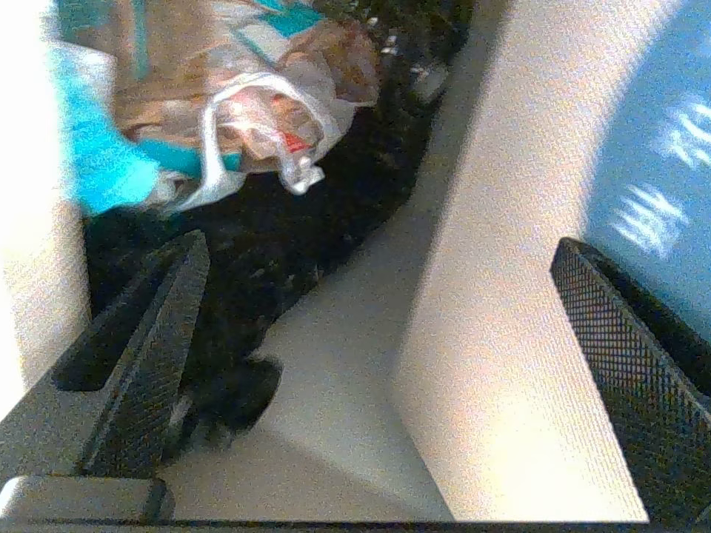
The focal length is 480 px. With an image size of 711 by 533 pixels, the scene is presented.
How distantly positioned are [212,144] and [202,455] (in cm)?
16.6

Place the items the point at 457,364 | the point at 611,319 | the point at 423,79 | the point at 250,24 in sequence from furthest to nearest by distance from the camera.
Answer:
the point at 423,79 > the point at 250,24 > the point at 457,364 > the point at 611,319

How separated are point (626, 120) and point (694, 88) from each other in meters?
0.02

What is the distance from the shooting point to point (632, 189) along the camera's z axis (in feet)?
0.38

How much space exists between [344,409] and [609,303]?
194 mm

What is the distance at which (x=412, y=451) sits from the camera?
10.11 inches

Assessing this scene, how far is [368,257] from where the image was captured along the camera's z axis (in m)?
0.37

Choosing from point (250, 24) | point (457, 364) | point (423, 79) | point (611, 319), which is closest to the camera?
point (611, 319)

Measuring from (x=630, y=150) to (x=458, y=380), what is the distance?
0.394 ft

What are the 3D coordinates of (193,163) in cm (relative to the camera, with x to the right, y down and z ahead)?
(-9.3, -5.9, 27.4)

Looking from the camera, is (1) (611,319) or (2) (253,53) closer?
(1) (611,319)

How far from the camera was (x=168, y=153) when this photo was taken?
0.875 feet

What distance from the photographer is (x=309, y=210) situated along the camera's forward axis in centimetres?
31.5

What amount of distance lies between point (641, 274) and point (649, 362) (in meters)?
0.03

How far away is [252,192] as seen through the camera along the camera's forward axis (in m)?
0.30

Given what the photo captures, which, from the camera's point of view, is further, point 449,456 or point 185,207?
point 185,207

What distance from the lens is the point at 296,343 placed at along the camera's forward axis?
0.30 meters

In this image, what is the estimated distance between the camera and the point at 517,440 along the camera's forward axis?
0.17m

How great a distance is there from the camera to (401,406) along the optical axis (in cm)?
26.4

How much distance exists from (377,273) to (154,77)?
193 millimetres

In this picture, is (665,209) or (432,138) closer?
(665,209)

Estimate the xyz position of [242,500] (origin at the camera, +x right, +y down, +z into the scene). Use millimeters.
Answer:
(-54, 111, 225)

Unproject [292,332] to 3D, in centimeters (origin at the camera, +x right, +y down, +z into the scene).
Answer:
(-4.1, 4.2, 30.9)
